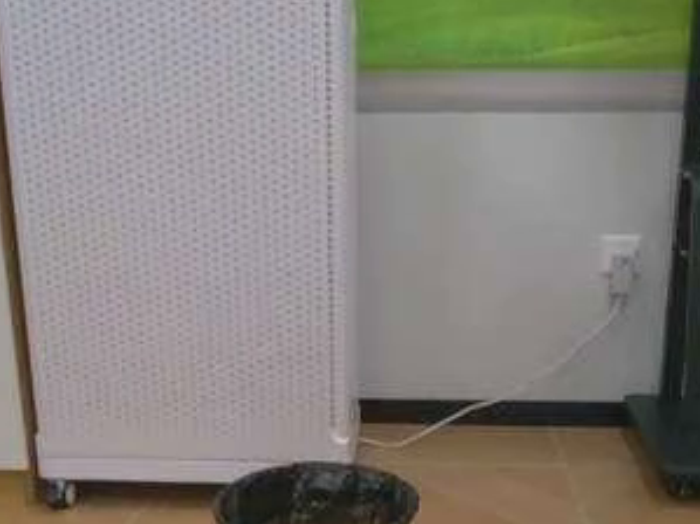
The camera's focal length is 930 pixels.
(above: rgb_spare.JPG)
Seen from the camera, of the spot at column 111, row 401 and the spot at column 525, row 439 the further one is the spot at column 525, row 439.
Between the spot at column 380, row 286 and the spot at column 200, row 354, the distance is 2 ft.
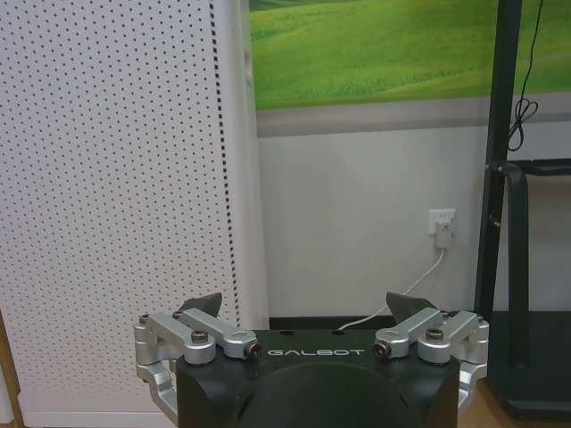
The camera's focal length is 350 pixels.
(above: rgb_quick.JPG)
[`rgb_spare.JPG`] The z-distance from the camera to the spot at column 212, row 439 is 5 ft.
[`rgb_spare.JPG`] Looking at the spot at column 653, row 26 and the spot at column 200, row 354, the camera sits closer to the spot at column 200, row 354.
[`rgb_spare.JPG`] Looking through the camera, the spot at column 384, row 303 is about 7 ft away.
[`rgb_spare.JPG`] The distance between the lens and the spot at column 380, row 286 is 7 ft.
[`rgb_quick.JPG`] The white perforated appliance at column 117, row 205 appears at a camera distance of 2 ft.
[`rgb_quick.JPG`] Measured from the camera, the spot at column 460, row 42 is 3 ft away.
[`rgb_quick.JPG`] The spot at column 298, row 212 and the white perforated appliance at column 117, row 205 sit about 2 ft from each other.
